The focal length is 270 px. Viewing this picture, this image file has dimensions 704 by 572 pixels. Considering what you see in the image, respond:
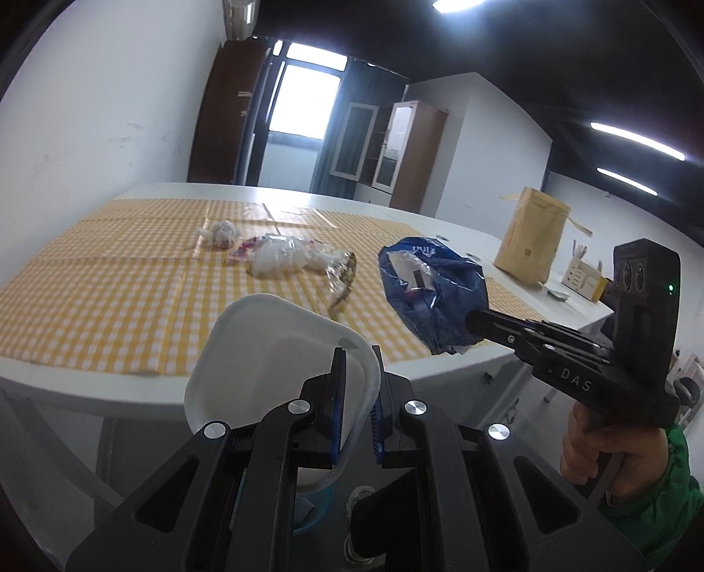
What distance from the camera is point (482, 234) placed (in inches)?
66.99

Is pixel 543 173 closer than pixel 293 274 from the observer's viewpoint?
No

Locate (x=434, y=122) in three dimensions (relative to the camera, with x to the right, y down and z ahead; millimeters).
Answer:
(839, -1806, 2394)

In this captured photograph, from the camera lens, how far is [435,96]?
251.3 cm

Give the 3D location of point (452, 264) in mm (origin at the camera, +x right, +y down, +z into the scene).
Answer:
(78, -22, 207)

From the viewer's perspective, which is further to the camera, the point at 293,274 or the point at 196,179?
the point at 196,179

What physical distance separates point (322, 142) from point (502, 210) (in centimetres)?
248.5

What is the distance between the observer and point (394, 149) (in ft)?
8.66

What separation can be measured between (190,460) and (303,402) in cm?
3.9

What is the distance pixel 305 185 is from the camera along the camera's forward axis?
144.27 inches

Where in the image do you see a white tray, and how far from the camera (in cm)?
(273, 352), 12.0 cm

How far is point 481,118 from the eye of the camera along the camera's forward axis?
2226 mm

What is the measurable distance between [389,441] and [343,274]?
1.329 ft

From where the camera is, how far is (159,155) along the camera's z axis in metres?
1.10

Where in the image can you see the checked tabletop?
[110,281]

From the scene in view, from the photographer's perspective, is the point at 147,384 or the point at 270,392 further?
the point at 147,384

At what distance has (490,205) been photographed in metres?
2.82

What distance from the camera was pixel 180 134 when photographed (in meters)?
1.39

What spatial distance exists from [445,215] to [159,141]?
2.62m
